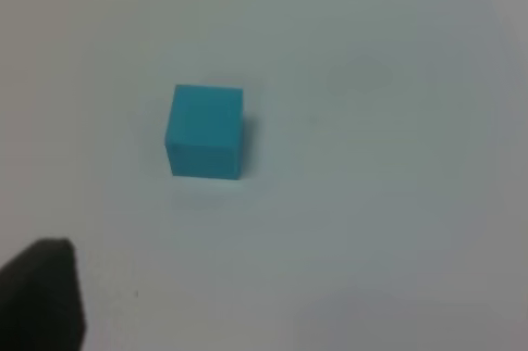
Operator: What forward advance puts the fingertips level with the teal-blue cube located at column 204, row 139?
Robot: about 0.234 meters
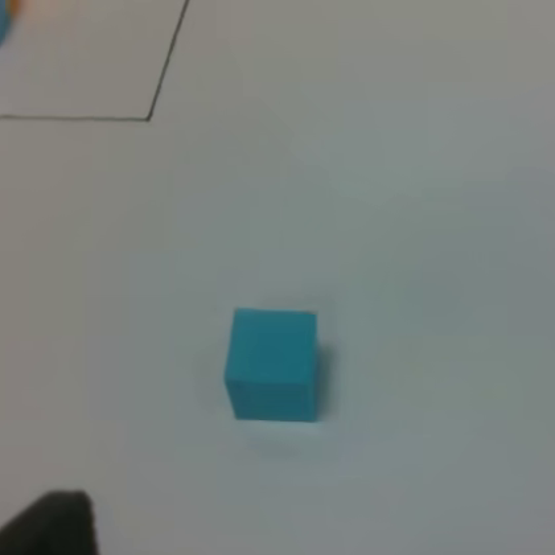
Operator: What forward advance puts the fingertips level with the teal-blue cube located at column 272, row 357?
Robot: about 0.242 meters
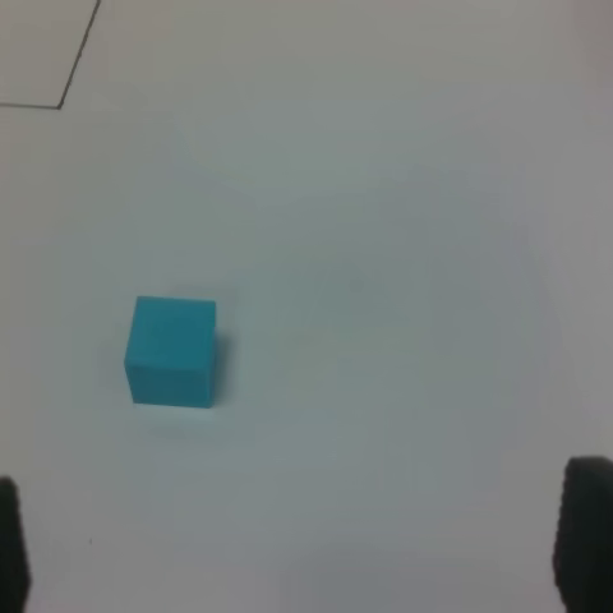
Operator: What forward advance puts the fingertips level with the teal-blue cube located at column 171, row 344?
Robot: about 0.242 meters
